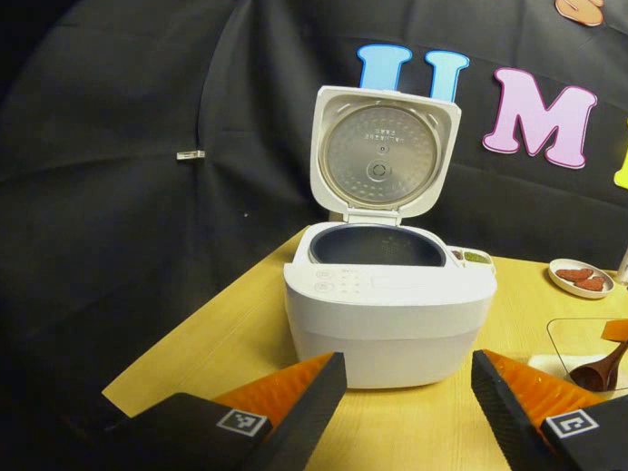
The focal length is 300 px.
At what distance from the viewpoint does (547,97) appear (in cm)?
54.5

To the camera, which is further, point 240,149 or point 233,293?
point 240,149

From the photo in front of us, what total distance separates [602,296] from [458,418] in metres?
0.554

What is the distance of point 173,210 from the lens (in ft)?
2.787

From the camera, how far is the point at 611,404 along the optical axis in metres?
0.041

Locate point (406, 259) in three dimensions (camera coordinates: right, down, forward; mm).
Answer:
(160, 48, 489)

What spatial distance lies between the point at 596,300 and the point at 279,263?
0.791 m

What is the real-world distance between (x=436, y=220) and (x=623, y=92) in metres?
0.849

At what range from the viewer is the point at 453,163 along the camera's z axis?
734 millimetres

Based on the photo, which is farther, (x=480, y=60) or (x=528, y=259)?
(x=528, y=259)

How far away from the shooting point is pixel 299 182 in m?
0.903

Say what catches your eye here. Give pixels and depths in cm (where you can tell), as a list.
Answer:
- white rice cooker (390, 318): 25.2 cm
- wooden spoon (600, 372)

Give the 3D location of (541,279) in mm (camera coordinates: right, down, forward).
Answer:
(569, 142, 568)

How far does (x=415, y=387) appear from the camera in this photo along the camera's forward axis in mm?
322

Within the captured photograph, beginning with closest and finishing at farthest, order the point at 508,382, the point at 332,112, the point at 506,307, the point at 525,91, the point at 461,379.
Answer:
the point at 508,382
the point at 461,379
the point at 332,112
the point at 506,307
the point at 525,91

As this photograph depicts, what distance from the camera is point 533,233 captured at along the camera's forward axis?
0.705 m

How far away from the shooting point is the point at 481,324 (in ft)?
0.851

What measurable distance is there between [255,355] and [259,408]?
12.85 inches
